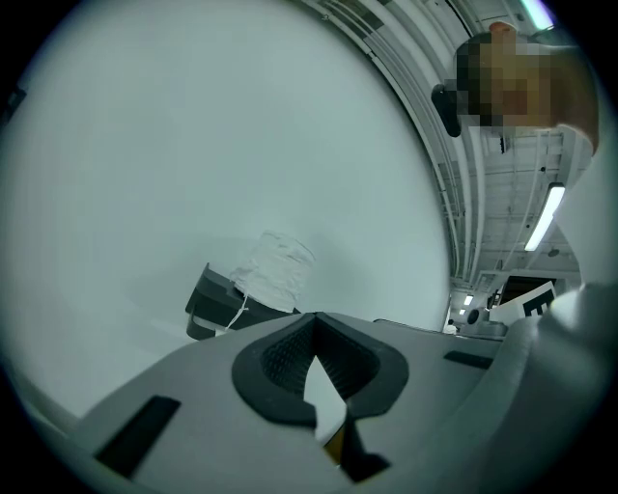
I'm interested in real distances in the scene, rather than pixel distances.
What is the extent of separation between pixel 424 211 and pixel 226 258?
115.8 cm

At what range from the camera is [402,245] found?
616mm

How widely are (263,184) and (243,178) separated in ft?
0.125

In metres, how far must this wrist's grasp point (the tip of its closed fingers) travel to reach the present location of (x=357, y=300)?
0.382

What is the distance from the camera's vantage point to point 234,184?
23.0 centimetres

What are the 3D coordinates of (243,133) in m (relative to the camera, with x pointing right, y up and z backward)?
(-0.128, 0.218, -0.229)

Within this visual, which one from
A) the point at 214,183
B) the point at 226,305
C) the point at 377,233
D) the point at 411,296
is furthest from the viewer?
the point at 411,296

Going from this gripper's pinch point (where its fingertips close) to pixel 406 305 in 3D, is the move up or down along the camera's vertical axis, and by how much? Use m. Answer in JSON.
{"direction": "down", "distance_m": 0.288}

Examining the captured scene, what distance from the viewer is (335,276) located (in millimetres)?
382

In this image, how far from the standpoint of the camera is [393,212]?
0.562 meters

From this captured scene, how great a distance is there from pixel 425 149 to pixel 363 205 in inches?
53.02

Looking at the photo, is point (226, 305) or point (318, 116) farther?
point (318, 116)

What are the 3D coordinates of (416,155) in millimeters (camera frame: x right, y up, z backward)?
(797, 666, -836)

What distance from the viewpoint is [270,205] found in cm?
27.3

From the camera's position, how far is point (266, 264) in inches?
7.73

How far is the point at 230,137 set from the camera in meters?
0.215

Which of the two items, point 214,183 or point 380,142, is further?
point 380,142

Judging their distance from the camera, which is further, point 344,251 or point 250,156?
point 344,251

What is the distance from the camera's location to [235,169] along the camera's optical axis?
22.8 cm

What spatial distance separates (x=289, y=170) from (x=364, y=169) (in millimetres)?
292

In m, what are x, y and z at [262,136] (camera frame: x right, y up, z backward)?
(-0.097, 0.223, -0.250)

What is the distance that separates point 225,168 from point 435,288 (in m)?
1.931

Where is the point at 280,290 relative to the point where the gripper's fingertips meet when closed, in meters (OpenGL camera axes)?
(-0.047, -0.009, -0.081)

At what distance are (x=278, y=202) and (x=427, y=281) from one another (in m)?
1.271

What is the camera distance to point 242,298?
0.579ft

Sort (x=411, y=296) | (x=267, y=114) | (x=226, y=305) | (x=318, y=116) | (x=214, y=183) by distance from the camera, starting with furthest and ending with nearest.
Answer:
(x=411, y=296) > (x=318, y=116) > (x=267, y=114) > (x=214, y=183) > (x=226, y=305)

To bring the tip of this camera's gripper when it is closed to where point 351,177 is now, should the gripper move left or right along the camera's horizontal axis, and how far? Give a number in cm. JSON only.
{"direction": "right", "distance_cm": 11.7}
